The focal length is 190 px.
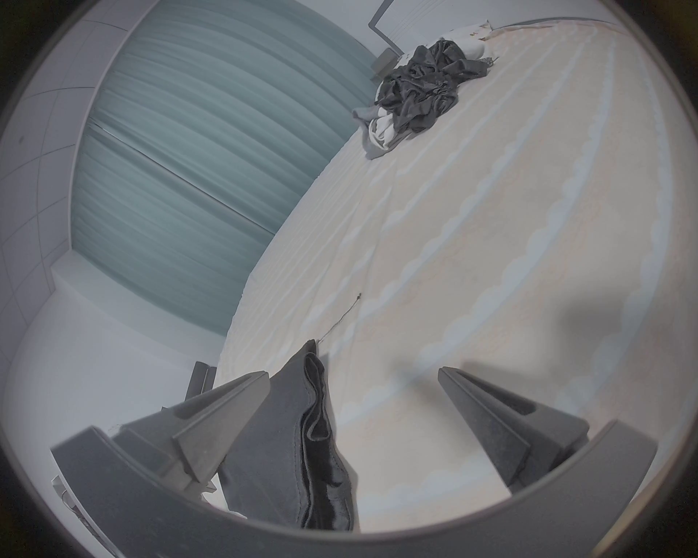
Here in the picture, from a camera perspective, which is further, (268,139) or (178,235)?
(178,235)

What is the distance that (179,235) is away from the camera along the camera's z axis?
1.371m

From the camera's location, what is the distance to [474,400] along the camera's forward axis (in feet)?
0.191

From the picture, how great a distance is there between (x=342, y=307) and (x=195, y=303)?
2.410m

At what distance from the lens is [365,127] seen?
0.378 m

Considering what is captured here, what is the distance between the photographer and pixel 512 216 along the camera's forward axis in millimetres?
111

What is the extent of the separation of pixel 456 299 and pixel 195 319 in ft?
9.052

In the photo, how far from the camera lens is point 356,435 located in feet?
0.412

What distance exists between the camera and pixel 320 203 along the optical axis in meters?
0.621

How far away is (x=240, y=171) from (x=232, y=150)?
18.0cm

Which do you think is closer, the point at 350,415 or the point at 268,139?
the point at 350,415

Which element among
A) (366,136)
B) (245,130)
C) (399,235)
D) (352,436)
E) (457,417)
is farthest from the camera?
(245,130)

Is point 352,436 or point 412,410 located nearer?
point 412,410

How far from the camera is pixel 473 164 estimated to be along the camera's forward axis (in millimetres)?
161

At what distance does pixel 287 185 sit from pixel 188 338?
83.26 inches

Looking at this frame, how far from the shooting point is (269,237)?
1.612 m

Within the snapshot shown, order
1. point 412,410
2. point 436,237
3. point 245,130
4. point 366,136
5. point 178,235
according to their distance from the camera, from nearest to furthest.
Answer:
point 412,410
point 436,237
point 366,136
point 245,130
point 178,235

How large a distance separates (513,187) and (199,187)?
1.871m

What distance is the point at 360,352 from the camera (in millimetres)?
170

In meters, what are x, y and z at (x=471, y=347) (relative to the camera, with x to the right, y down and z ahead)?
(0.076, 0.042, 0.100)

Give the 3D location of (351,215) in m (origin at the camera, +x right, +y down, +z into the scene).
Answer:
(0.006, -0.120, 0.343)

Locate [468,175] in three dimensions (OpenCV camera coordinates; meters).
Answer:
(0.125, -0.109, 0.162)

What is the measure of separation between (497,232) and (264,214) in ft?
5.510
